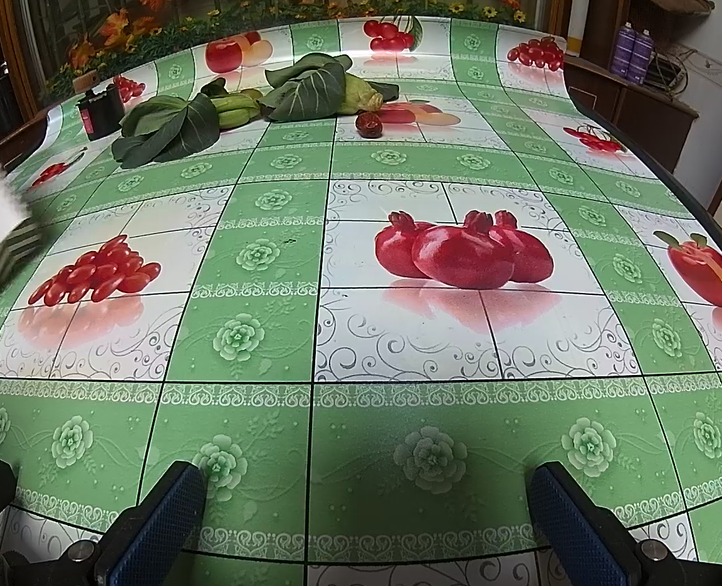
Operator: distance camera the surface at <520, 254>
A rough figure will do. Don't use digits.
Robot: One hundred eighty-two millimetres.
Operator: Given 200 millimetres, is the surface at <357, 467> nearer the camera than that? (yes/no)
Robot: Yes.
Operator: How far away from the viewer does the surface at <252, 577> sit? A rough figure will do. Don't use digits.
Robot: Eighty-three millimetres.
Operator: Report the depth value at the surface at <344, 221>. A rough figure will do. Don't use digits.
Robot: One hundred ninety-nine millimetres.
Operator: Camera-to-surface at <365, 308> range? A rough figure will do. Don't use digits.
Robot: One hundred fifty-six millimetres.
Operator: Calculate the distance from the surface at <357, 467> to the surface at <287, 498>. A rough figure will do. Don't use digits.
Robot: Twenty-four millimetres.
